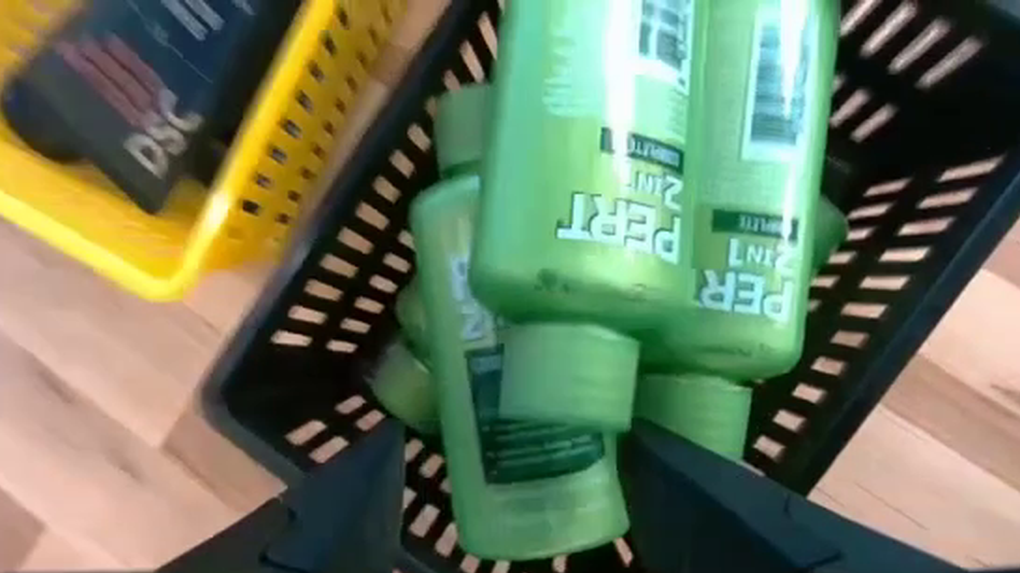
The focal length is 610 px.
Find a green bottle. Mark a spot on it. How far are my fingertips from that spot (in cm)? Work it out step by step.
Where the fingertips would meet: at (523, 438), depth: about 10.9 cm
Green bottle: at (583, 249), depth: about 10.0 cm
Ahead = object depth - fingertip depth = 10.0 - 10.9 = -0.9 cm
Right of the fingertips: about 0.9 cm
Down from the fingertips: about -3.3 cm
Distance = sqrt(ahead^2 + right^2 + down^2) = sqrt((-0.9)^2 + 0.9^2 + (-3.3)^2) = 3.5 cm
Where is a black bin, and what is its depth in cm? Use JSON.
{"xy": [940, 142], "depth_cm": 13.0}
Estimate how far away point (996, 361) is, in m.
0.156
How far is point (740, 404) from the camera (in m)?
0.120
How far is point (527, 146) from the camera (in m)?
0.102
